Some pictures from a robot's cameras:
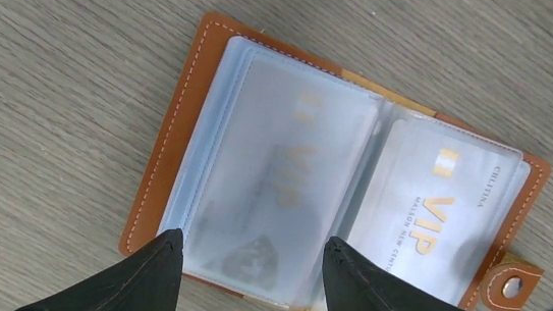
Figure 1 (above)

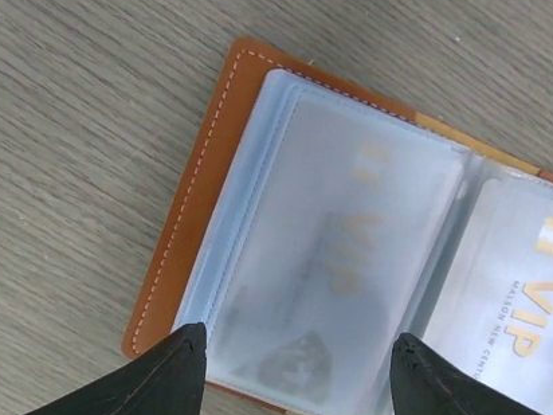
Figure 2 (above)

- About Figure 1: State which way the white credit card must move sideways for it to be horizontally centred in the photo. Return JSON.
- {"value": "left"}
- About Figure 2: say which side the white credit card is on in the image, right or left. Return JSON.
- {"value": "right"}
